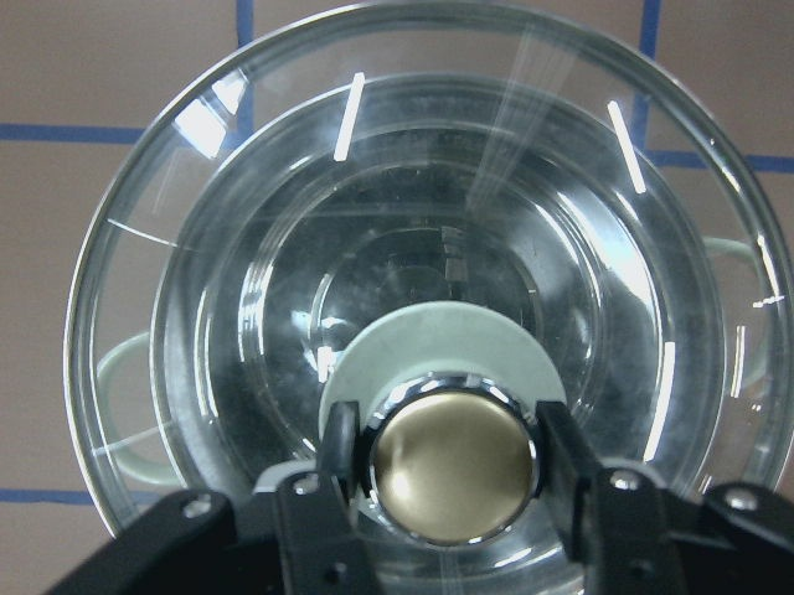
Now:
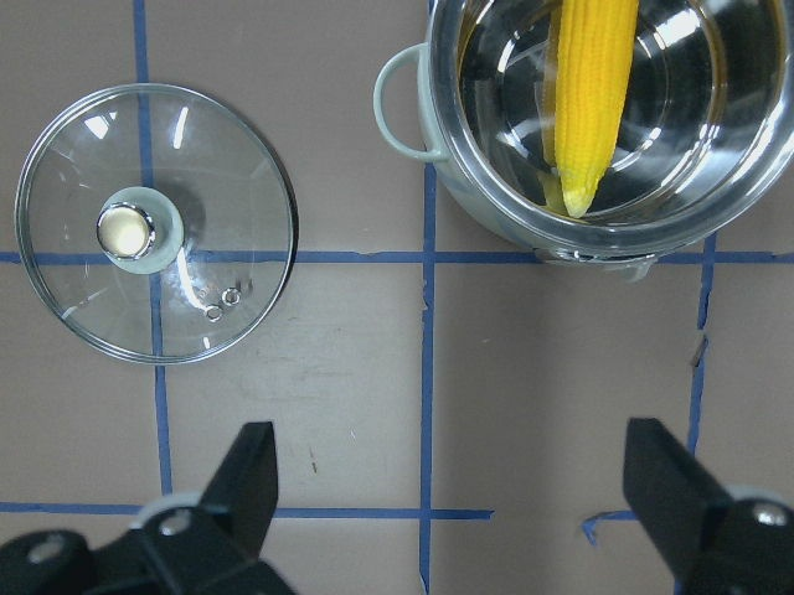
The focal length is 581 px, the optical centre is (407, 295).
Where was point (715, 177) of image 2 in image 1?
hidden
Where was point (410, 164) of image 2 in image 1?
hidden
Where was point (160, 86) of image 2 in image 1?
out of view
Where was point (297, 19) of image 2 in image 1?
[84, 198]
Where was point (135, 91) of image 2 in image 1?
out of view
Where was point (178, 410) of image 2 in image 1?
out of view
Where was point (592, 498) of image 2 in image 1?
out of view
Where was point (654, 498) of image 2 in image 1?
on the gripper
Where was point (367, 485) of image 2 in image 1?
out of view
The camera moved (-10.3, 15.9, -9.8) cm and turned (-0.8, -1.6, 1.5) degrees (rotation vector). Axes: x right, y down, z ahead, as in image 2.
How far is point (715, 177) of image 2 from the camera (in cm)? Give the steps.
In image 1: hidden, so can't triangulate
Depth ≈ 37.7 cm
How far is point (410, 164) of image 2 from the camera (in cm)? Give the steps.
In image 1: hidden, so can't triangulate
Depth ≈ 47.0 cm
